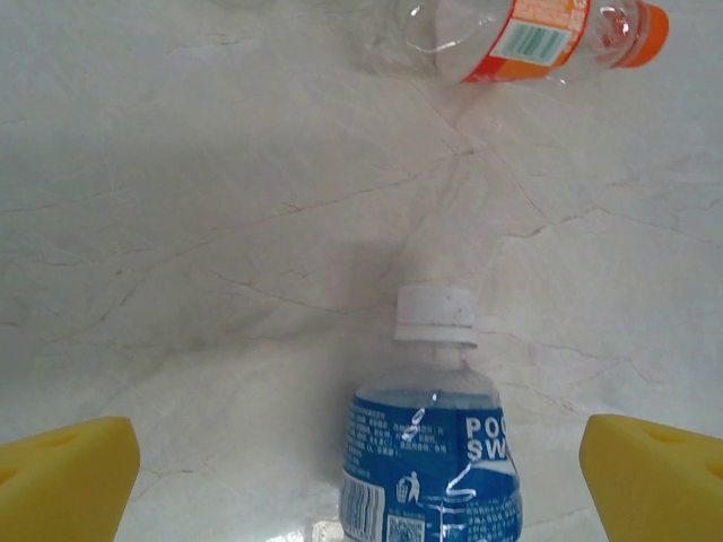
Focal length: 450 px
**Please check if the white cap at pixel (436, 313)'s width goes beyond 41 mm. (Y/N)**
N

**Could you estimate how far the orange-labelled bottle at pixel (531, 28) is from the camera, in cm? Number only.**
17.9

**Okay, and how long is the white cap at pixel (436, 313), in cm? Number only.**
2.8

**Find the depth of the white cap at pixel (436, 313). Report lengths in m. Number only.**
0.161

